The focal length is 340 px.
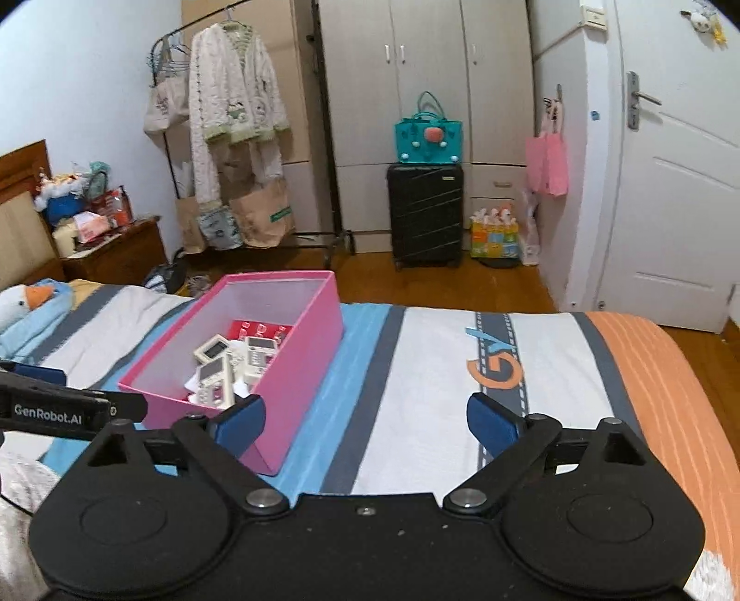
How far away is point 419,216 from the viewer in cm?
158.3

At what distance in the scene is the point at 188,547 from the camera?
0.134ft

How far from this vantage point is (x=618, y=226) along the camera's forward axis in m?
1.030

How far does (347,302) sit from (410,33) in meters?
1.391

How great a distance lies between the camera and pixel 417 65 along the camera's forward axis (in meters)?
1.334

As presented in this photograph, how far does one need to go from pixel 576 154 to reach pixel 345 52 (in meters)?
1.173

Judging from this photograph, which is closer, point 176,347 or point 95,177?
point 176,347

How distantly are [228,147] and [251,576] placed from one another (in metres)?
2.062

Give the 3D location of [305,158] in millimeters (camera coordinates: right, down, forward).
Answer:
(-338, -917, 1759)

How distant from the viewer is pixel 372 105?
1.468 m

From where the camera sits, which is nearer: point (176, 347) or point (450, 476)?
point (450, 476)

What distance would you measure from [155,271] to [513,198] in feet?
5.817

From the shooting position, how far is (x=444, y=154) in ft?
4.683

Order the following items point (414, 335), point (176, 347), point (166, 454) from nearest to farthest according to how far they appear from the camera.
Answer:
point (166, 454) < point (176, 347) < point (414, 335)

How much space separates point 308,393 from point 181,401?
0.167 meters

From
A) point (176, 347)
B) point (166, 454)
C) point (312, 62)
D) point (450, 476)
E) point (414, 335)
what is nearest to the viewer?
point (166, 454)

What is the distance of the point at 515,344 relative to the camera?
0.496 metres

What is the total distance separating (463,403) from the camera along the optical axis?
0.414 metres

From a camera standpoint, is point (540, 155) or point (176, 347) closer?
point (176, 347)

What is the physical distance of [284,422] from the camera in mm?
369

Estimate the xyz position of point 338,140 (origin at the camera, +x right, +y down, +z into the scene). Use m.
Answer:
(-0.139, -0.931, 1.587)

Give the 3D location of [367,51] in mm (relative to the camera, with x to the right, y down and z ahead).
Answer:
(8, -1334, 1313)

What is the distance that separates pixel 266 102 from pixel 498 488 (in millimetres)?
1864
